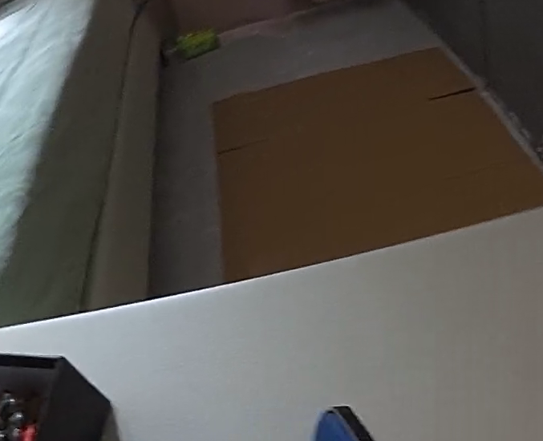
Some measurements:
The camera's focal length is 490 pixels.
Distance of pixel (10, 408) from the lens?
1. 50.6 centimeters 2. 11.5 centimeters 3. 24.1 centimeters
3.

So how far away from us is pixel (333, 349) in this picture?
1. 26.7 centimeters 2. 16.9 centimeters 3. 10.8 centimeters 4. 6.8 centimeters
1.

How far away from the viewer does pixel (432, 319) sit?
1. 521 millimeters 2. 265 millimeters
2.

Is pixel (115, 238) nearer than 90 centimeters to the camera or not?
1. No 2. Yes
2.

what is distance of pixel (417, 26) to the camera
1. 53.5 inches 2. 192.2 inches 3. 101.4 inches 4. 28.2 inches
1.

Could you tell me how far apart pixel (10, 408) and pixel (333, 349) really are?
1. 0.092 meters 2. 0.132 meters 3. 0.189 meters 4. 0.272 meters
3.

